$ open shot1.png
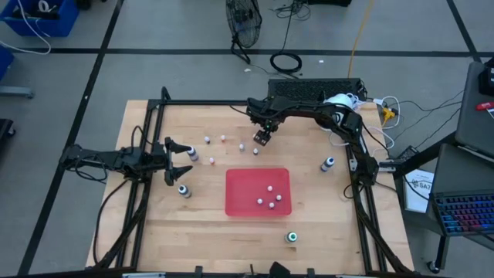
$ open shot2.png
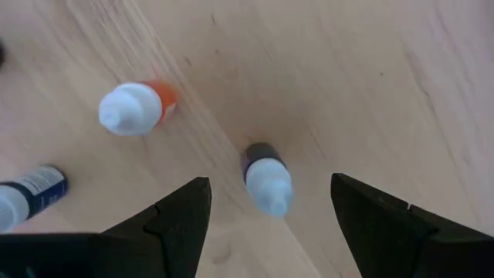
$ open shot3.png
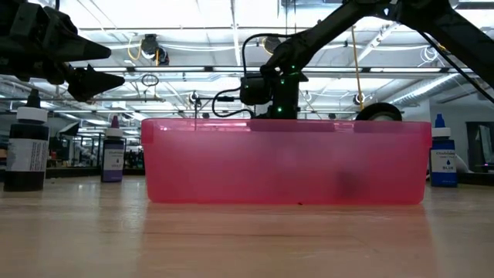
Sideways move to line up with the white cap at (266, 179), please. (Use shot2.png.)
0.4 centimeters to the left
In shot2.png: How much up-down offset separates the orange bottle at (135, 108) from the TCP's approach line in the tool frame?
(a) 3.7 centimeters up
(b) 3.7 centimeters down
(a)
